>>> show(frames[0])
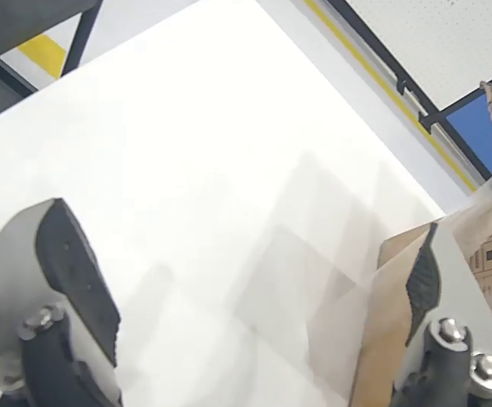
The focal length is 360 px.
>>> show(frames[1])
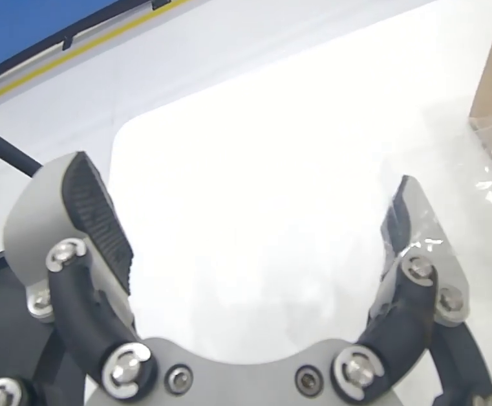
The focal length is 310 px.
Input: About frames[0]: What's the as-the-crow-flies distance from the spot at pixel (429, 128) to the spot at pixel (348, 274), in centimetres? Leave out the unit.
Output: 240.2
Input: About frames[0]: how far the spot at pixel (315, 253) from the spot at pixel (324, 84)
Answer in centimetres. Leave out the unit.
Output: 26.6
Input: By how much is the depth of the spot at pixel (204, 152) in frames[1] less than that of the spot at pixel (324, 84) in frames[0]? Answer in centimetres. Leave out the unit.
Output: 19.4
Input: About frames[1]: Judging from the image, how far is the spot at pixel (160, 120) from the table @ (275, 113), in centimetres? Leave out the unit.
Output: 14.4
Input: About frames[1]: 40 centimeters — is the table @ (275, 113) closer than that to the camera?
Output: Yes
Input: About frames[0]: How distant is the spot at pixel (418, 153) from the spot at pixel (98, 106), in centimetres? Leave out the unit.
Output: 223.0
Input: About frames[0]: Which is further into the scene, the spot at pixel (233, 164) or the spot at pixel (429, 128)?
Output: spot at pixel (429, 128)
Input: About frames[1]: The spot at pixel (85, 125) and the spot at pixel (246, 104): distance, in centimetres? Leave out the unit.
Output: 143.0
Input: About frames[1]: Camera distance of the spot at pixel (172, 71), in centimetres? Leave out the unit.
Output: 145.9
